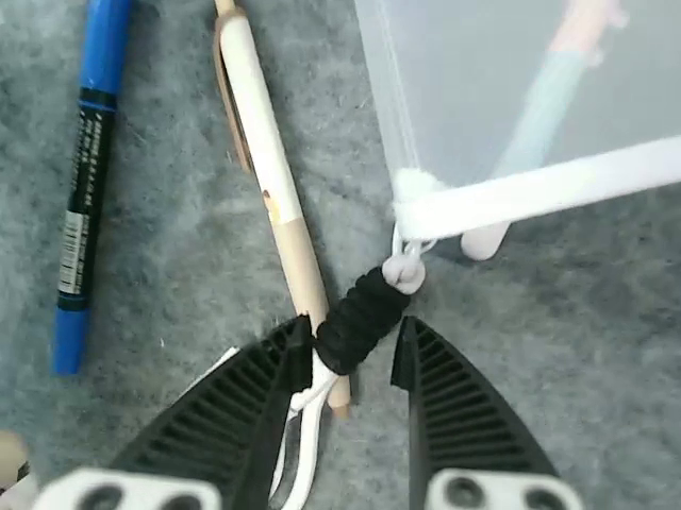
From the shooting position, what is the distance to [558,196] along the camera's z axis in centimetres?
10.3

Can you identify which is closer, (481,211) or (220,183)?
(481,211)

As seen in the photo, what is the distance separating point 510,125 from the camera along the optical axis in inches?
5.71

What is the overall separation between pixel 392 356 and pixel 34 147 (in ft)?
0.48

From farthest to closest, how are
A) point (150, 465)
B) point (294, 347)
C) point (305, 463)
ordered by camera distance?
point (305, 463)
point (294, 347)
point (150, 465)

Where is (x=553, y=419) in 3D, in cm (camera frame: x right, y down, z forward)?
(6.5, 5.2, 15.4)

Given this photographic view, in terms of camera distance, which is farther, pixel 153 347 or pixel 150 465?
pixel 153 347

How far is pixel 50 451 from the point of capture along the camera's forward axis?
0.19 meters

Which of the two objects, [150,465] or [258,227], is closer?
[150,465]

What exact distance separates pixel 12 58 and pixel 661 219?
223mm

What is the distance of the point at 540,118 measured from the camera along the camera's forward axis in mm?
144

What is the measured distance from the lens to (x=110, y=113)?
0.16 m

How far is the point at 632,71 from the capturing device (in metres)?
0.14

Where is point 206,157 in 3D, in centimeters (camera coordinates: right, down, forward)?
(-4.8, -3.3, 16.1)

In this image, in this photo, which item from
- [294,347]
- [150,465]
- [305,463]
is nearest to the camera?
[150,465]

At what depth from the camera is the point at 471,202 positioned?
10.4 cm

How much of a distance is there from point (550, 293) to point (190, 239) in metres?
0.12

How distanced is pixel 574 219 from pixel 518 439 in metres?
0.08

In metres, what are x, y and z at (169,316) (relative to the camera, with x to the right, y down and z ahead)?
(-0.064, 0.021, 0.171)

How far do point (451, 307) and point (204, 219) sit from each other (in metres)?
0.09

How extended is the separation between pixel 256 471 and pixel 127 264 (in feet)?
0.36

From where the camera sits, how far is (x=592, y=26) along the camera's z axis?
139mm

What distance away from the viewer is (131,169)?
0.546 feet
